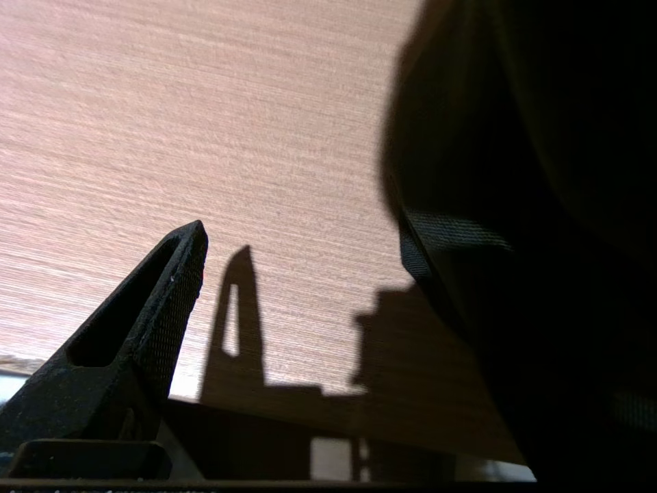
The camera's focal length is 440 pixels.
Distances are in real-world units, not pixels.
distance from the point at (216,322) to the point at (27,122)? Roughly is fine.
About 10 cm
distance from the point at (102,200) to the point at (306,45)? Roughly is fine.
About 10 cm
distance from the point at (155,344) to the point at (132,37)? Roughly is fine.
About 14 cm
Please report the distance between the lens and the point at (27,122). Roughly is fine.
About 16 cm
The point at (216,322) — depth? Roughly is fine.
About 14 cm
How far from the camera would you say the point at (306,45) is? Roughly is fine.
About 18 cm
